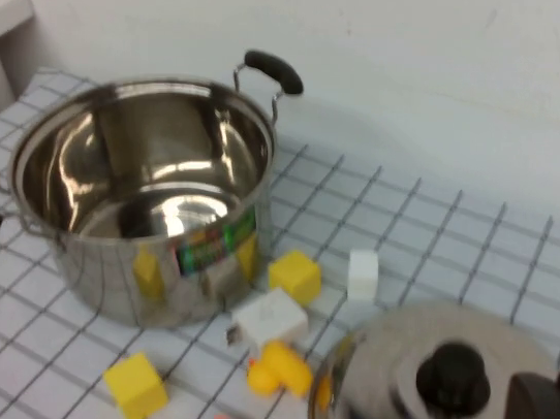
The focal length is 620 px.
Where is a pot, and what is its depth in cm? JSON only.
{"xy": [145, 197], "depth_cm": 66.2}
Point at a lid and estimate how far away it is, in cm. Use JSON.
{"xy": [430, 404], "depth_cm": 46.5}
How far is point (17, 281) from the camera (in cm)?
61.2
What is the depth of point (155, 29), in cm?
78.6
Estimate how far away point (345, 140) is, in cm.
75.7
